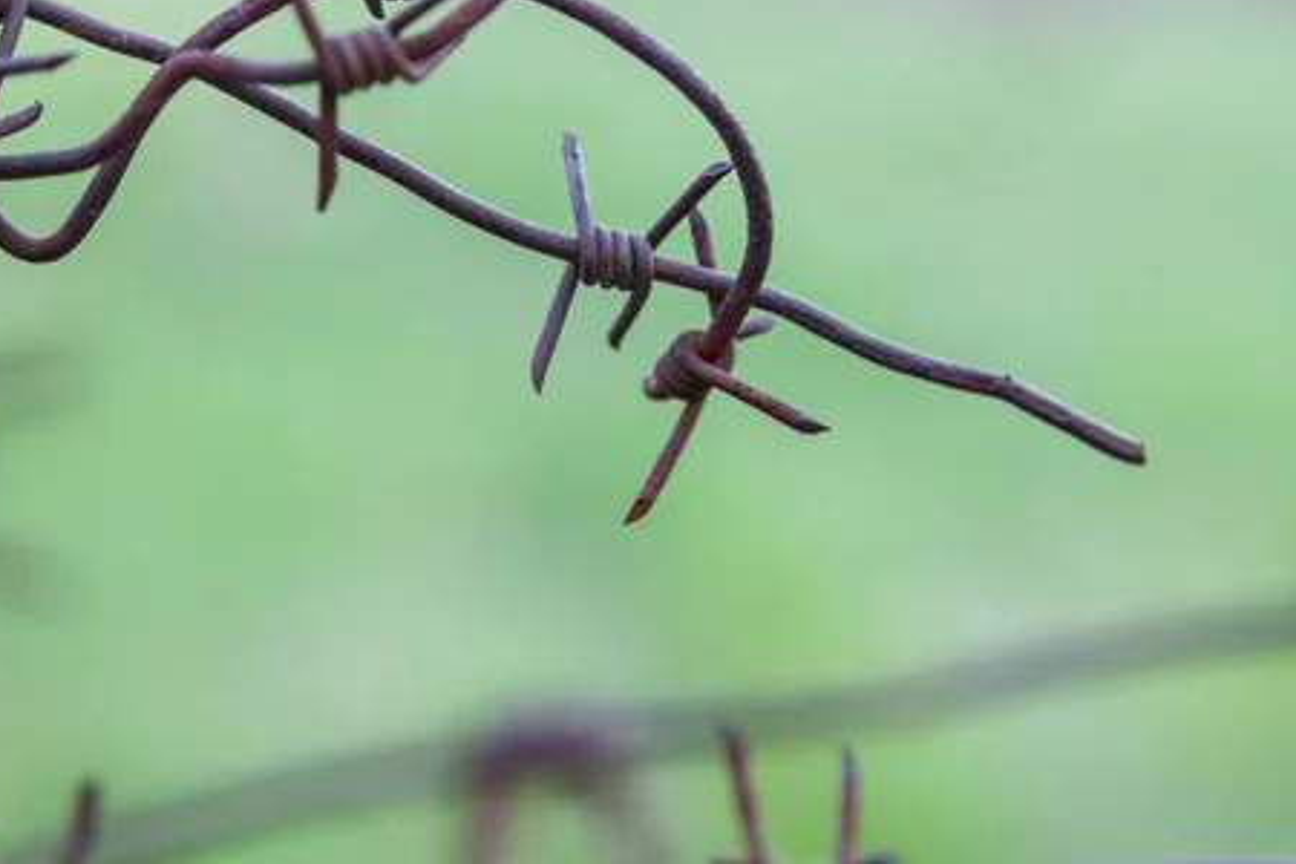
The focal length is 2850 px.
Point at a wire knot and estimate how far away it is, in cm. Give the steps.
Location: (609, 257)
Opposite edges: (534, 390), (712, 165)
Size in the image = √((712 - 534)² + (390 - 165)²) = 287 px
Real size ≈ 3.2 cm
Distance = focal length × real size / size in the image = 2850 × 3.2 / 287 = 31.8 cm
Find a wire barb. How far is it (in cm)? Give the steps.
Location: (701, 381)
Opposite edges: (640, 519), (704, 217)
Size in the image = √((704 - 640)² + (519 - 217)²) = 309 px
Real size ≈ 3.5 cm
Distance = focal length × real size / size in the image = 2850 × 3.5 / 309 = 32.3 cm
